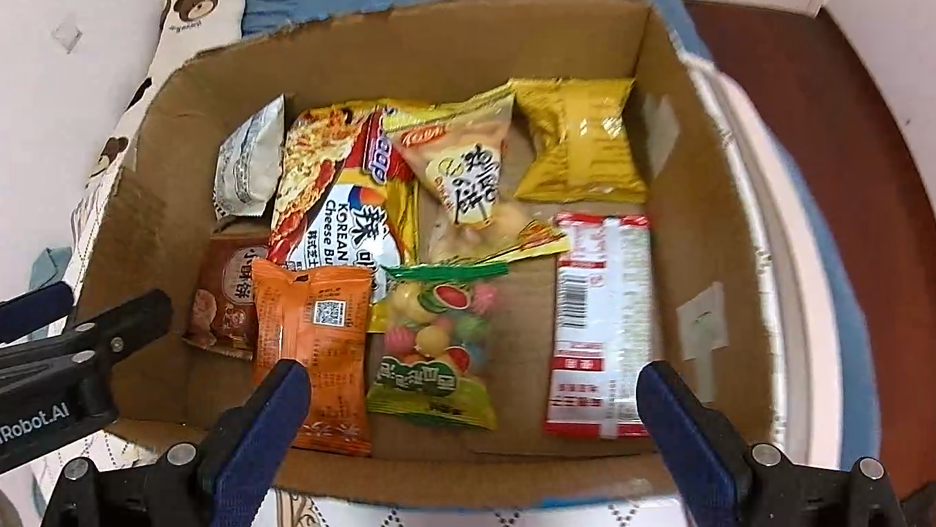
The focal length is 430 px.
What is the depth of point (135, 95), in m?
0.900
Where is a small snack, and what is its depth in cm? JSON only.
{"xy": [311, 313], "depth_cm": 22.0}
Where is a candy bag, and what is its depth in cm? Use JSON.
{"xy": [438, 307], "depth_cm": 22.0}
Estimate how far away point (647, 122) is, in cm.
24.4
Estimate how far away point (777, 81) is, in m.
1.231
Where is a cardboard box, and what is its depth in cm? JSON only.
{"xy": [457, 48], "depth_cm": 24.8}
